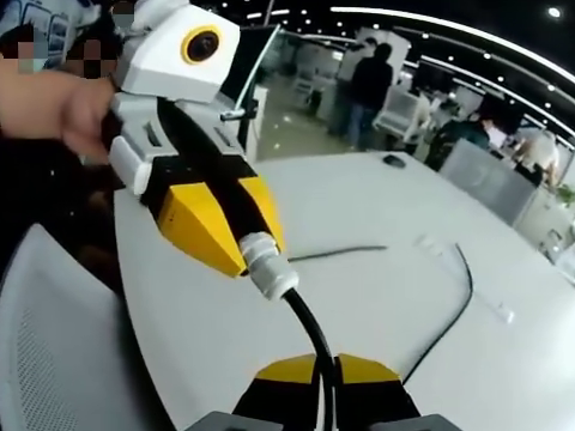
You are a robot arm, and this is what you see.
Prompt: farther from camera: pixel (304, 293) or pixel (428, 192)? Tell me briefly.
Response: It would be pixel (428, 192).

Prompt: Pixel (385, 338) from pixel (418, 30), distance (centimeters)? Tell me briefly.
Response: Around 559.2 cm.

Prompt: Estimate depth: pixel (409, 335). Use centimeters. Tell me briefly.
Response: Roughly 32.6 cm from the viewpoint.

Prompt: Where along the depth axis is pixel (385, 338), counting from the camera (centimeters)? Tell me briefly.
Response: It's 32.0 cm away.

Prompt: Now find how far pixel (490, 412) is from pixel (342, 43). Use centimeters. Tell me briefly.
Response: 571.1 cm or so.

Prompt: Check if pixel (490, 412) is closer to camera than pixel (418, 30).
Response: Yep.

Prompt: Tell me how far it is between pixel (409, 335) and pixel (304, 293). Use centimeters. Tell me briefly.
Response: Straight line: 17.8 cm.

